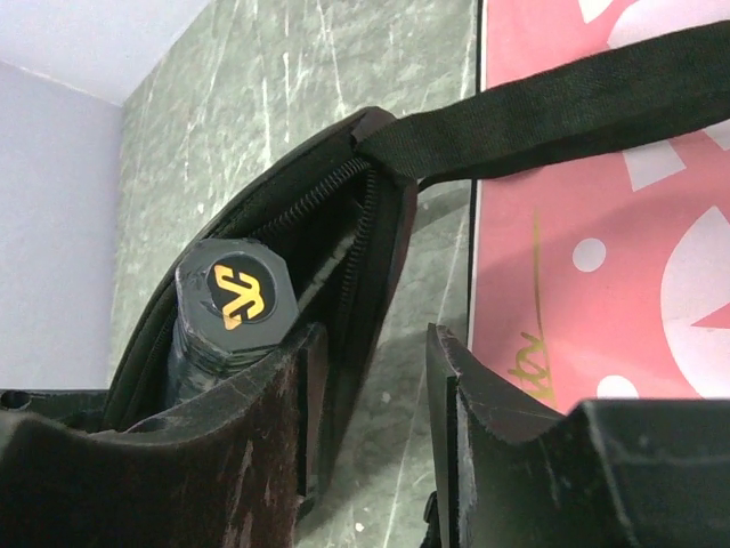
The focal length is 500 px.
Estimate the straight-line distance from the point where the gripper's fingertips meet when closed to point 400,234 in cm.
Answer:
3.1

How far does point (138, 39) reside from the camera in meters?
0.72

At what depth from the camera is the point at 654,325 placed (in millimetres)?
189

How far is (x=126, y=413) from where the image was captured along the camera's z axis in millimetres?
176

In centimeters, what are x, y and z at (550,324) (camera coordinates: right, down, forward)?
(8.6, 2.4, 22.5)

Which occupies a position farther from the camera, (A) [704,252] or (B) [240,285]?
(A) [704,252]

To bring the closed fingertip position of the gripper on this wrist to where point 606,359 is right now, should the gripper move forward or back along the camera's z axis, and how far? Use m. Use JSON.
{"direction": "forward", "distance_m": 0.053}

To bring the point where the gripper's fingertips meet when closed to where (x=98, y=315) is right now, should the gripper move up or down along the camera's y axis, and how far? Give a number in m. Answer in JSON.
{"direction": "down", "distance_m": 0.049}

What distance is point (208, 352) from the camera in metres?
0.14

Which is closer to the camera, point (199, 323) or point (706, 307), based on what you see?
point (199, 323)

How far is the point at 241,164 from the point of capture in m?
0.53

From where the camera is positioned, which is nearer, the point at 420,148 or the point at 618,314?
the point at 420,148

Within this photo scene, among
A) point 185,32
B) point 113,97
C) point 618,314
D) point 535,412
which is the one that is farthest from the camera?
point 113,97

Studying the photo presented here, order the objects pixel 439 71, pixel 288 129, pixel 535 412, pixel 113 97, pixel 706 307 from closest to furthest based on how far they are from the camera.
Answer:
pixel 535 412
pixel 706 307
pixel 439 71
pixel 288 129
pixel 113 97

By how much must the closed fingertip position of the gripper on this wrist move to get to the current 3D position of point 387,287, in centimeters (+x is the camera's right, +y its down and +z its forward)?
(0.3, -1.4, 0.6)

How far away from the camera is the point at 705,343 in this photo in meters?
0.17

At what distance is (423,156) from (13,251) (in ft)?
2.66

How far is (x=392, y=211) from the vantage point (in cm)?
15.1

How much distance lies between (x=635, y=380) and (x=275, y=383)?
0.16m

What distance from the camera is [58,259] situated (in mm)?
794

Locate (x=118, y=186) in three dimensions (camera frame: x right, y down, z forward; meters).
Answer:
(-0.412, -0.146, 0.852)

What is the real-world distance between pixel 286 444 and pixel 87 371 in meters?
0.82

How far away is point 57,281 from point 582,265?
2.650ft

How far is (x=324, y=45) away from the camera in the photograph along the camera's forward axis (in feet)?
1.41

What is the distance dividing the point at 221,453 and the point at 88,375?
33.38 inches

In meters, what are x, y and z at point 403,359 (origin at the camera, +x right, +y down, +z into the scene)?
(0.026, 0.056, 0.328)
